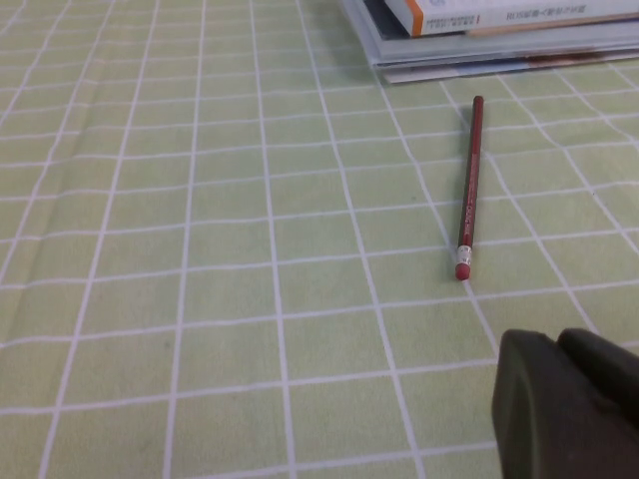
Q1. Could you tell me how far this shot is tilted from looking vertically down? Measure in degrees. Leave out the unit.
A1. 50

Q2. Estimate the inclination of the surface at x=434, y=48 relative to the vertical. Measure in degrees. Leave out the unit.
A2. 7

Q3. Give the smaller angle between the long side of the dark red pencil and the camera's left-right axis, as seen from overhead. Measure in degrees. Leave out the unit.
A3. 76

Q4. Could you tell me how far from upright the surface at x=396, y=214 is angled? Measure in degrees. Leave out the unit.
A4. 90

